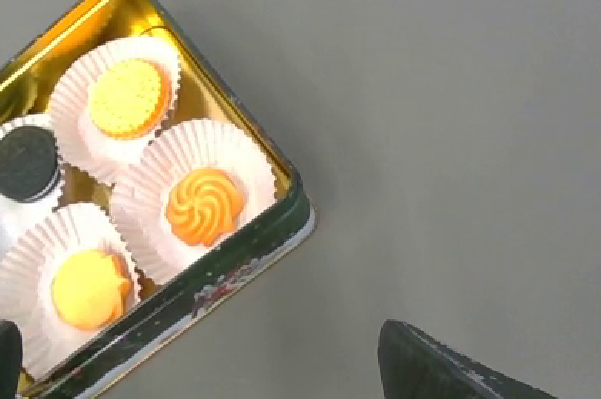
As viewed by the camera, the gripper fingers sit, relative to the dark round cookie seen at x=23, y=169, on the right.
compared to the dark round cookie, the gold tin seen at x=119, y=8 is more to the right in this shot.
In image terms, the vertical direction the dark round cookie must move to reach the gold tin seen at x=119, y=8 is up.
